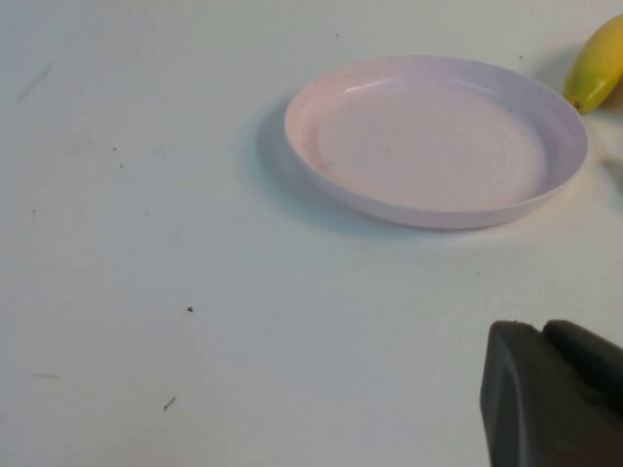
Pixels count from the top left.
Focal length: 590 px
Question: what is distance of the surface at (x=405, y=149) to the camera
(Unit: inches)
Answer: 14.9 inches

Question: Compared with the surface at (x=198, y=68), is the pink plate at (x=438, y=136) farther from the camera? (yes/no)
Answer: No

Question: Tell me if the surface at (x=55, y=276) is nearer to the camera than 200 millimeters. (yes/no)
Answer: No

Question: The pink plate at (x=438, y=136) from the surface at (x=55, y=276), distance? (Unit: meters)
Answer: 0.247 meters

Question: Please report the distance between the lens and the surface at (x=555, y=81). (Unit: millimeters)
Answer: 446 millimeters

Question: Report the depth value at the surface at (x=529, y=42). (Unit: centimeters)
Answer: 49.8 centimeters

